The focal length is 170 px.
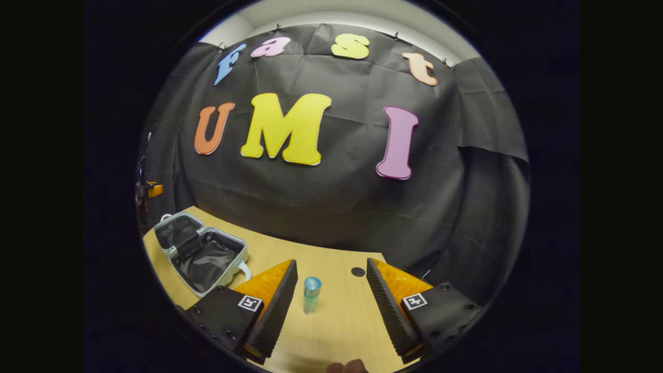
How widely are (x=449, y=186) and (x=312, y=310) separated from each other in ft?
2.424

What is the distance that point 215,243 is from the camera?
456 millimetres

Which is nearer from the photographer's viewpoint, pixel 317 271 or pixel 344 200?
pixel 317 271

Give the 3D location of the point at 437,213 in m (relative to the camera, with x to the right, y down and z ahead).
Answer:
(0.465, 0.120, 0.612)

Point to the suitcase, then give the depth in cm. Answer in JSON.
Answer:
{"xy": [199, 251], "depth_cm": 38.5}

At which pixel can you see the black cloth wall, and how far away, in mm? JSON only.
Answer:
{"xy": [331, 207], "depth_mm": 593}

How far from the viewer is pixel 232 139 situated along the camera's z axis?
1.811 ft

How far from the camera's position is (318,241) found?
2.086ft

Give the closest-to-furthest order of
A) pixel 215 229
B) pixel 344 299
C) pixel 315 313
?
1. pixel 315 313
2. pixel 344 299
3. pixel 215 229

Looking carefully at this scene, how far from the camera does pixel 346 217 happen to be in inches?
23.80

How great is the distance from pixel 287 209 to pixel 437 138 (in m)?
0.711

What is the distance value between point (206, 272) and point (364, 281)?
49.8 cm

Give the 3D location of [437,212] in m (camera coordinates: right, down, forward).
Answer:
(0.463, 0.112, 0.611)

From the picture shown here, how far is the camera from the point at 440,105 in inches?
22.10

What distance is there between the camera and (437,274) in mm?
612

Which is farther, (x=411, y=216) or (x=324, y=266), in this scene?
(x=411, y=216)

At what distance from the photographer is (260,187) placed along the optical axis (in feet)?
1.938

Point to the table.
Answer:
(342, 331)

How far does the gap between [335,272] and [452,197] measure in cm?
61.3

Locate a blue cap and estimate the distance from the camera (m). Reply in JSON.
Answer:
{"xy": [311, 294], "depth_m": 0.249}

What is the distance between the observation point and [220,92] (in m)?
0.523
